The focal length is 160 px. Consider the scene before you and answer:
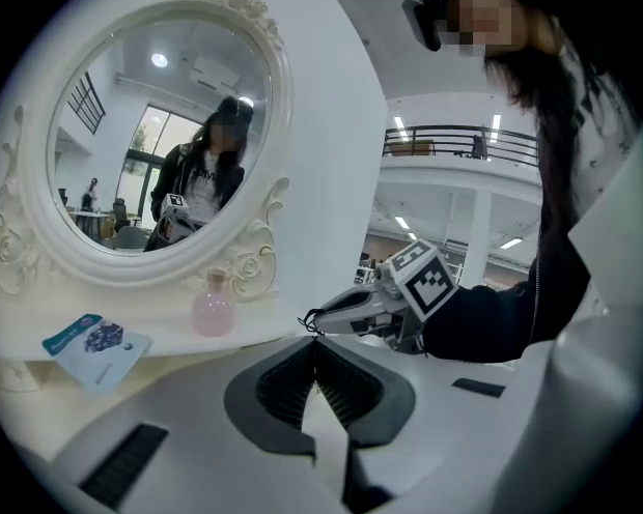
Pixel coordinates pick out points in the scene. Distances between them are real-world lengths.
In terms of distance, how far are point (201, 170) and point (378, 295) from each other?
0.398 meters

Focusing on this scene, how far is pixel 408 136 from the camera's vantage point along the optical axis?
7.966 ft

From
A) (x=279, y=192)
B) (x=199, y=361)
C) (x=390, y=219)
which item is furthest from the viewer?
(x=390, y=219)

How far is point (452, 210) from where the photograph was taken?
2660 mm

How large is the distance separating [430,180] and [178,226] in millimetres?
3031

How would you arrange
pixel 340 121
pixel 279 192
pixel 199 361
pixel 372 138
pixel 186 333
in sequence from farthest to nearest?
1. pixel 372 138
2. pixel 340 121
3. pixel 279 192
4. pixel 199 361
5. pixel 186 333

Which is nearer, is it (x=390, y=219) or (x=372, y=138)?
(x=372, y=138)

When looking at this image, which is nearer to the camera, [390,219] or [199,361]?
[199,361]

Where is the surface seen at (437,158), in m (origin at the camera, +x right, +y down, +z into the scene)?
(1.901, -1.633, 1.986)

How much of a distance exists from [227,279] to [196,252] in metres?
0.092

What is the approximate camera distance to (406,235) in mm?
4203

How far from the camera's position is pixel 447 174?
6.324 ft

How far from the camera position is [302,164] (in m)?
0.388

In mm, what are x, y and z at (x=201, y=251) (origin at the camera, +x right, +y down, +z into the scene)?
(-223, -11, 248)

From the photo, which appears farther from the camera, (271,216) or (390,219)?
(390,219)

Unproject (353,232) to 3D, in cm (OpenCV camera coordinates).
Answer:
(14.9, -11.5, 72.4)

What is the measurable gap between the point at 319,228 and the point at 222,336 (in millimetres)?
411

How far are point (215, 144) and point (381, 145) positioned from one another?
0.908 metres

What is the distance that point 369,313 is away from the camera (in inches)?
7.39

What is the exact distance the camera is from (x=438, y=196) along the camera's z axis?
249.6 cm

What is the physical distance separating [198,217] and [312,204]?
309 mm

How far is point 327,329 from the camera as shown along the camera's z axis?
0.208 m

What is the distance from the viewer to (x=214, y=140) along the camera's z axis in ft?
0.792
